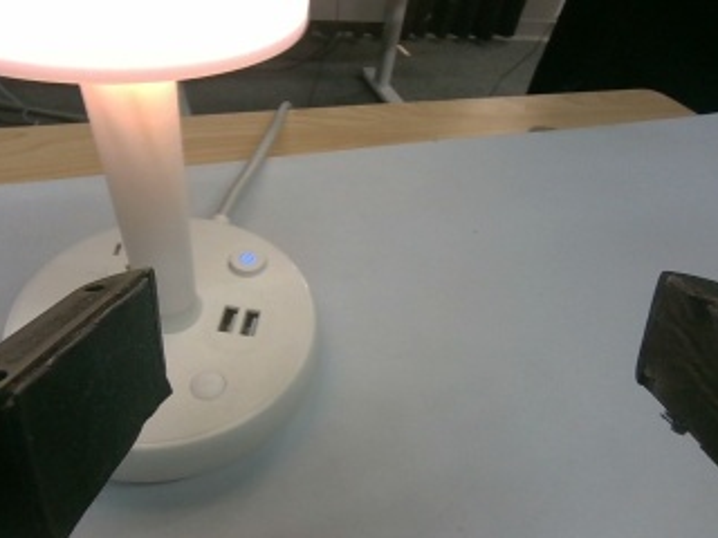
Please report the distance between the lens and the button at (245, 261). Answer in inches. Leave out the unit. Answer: 8.3
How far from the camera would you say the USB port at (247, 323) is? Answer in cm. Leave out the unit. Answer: 19.2
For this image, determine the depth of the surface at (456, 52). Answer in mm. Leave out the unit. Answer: 2056
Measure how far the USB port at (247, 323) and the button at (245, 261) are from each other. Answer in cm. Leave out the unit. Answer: 3.2
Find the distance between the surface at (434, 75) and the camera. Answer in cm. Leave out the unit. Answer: 185.9
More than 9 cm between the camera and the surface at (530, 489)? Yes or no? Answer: Yes
